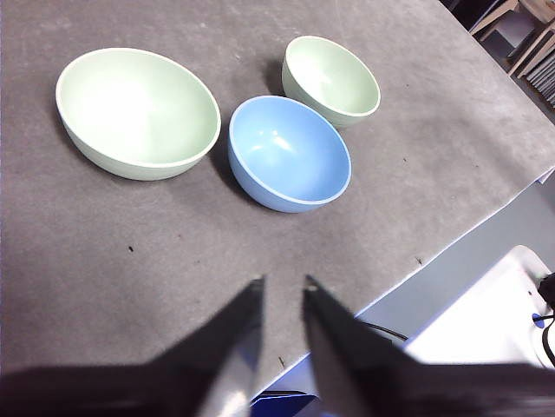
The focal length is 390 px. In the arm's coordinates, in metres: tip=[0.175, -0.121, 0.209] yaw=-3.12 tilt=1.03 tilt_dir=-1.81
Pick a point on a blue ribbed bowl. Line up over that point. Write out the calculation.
Blue ribbed bowl: at (289, 151)
Spot straight below the gripper: (175, 399)
Offset right in the picture ≈ 0.089 m
Offset up in the picture ≈ 0.268 m
Picture right, in the arm's axes = (cos(yaw), sin(yaw)) = (cos(-3.12), sin(-3.12)) = (-1.000, -0.022)
Picture up, in the arm's axes = (-sin(yaw), cos(yaw)) = (0.022, -1.000)
Move = offset right × picture right + offset up × picture up = 0.089 × (-1.000, -0.022) + 0.268 × (0.022, -1.000) = (-0.083, -0.270) m
Goal = tip + move = (0.175, -0.121) + (-0.083, -0.270) = (0.092, -0.391) m
Distance to move = √((-0.083)² + (-0.270)²) = 0.282 m
Lined up to begin with (within 0.02 m)? 0.282 ≥ 0.02, so no
